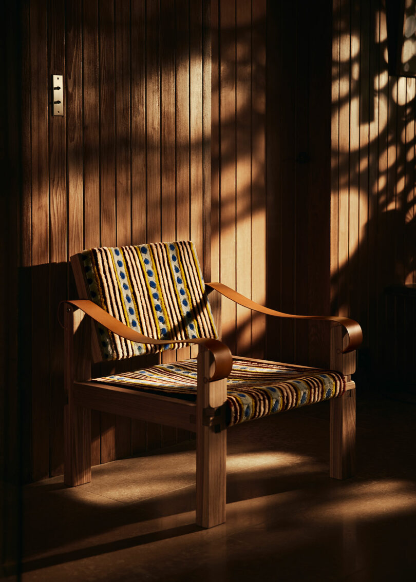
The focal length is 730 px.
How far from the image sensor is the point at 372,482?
266 centimetres

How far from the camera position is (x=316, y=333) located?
396 centimetres

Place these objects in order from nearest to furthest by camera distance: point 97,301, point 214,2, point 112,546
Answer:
point 112,546 < point 97,301 < point 214,2

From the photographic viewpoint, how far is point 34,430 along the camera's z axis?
2.67m

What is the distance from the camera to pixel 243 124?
3.73m

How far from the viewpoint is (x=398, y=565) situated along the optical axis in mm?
1988

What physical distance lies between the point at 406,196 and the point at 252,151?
1.19 m

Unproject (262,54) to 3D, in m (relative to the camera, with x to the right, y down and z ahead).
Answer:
(0.28, -1.22, 3.79)

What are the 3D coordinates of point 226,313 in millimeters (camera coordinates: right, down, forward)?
(92, 115, 3705)

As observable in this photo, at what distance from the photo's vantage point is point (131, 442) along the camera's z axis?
118 inches

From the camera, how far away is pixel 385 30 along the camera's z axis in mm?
4172

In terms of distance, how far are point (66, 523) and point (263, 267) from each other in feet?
6.43

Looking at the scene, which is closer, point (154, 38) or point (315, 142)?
point (154, 38)

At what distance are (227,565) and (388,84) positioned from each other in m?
3.12

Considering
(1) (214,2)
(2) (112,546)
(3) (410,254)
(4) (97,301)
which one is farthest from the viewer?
(3) (410,254)

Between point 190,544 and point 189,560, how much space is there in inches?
4.2

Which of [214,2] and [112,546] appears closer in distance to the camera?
[112,546]

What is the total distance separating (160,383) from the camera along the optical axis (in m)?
2.53

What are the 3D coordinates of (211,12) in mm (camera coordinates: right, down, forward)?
(19, -1349, 3559)

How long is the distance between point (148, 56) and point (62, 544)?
6.10ft

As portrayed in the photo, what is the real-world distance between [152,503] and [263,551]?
52cm

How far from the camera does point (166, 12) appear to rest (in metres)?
2.97

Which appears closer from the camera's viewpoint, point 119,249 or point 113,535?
point 113,535
